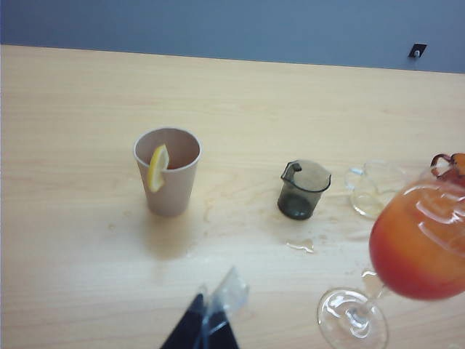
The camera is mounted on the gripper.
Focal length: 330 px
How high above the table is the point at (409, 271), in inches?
6.0
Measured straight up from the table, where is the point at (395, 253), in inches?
6.1
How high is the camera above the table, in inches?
13.2
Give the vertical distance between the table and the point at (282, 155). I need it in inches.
0.0
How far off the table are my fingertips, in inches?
9.5
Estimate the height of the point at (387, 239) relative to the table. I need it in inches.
6.1
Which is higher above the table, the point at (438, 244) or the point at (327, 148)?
point at (438, 244)
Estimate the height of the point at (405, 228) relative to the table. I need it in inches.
6.9
